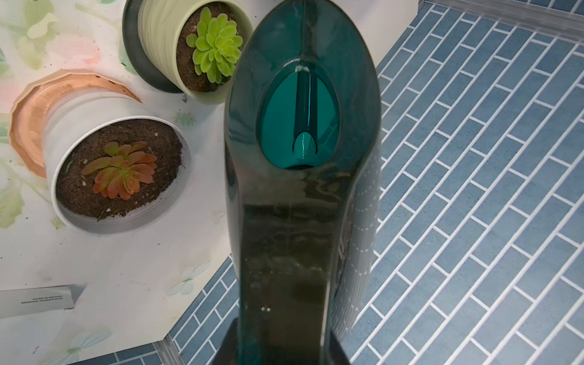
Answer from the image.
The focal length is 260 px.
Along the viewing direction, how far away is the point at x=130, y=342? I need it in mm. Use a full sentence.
Relative to the camera, the point at x=130, y=342 sits at a depth of 621 millimetres.
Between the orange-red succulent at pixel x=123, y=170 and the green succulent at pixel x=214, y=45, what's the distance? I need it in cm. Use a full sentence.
The distance of the orange-red succulent at pixel x=123, y=170 from the green succulent at pixel x=214, y=45 is about 15.2 centimetres.
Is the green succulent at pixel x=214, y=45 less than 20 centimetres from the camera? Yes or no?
no
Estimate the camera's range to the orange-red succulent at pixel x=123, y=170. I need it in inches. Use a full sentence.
Looking through the camera, the orange-red succulent at pixel x=123, y=170 is about 9.7 inches away.
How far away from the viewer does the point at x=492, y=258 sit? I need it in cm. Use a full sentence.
In this image, the depth of the point at x=492, y=258 is roughly 56.3 centimetres.
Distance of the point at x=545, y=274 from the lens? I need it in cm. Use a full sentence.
The camera sees the point at x=545, y=274 at a depth of 53.2 centimetres.
